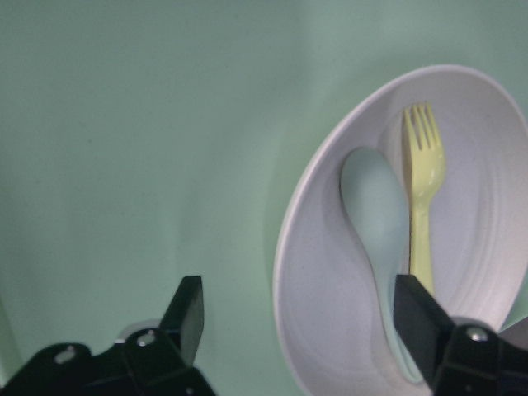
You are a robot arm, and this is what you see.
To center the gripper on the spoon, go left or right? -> right
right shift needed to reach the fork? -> yes
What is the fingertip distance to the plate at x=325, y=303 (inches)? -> around 2.3 in
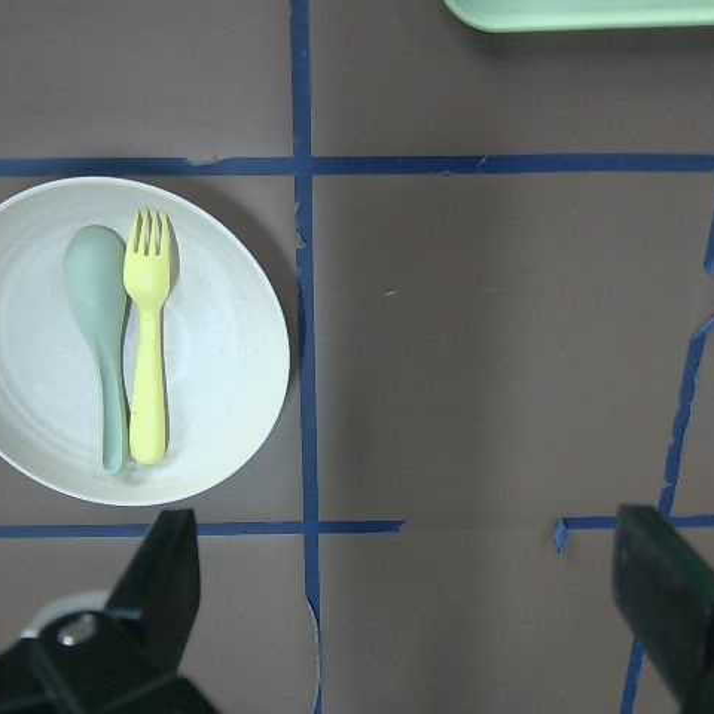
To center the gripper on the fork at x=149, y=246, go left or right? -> left
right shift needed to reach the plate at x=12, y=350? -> no
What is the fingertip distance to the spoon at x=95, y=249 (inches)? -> around 11.5 in
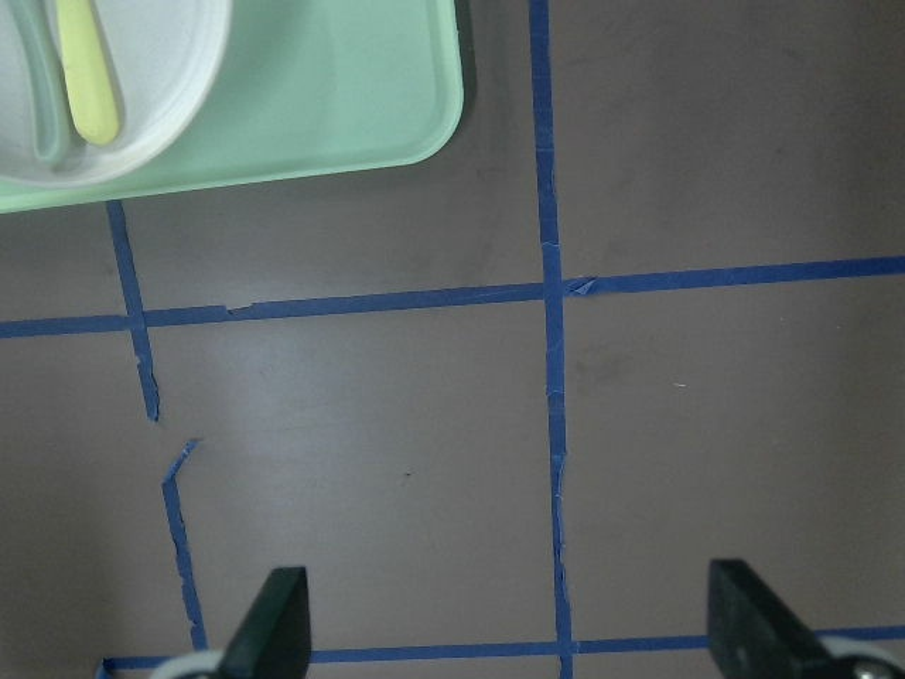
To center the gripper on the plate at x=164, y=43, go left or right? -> left
